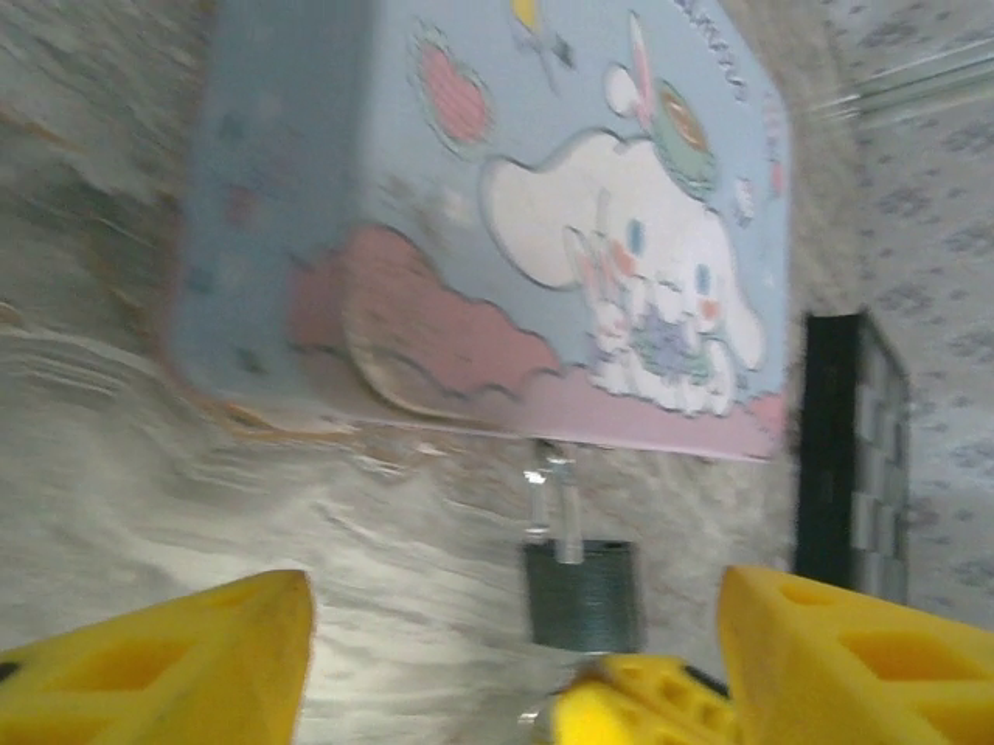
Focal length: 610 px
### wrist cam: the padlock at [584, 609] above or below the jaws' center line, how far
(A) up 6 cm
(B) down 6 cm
B

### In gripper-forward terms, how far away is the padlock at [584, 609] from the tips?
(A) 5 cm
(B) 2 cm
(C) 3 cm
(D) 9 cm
A

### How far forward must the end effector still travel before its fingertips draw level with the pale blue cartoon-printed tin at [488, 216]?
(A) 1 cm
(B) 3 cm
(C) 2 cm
B

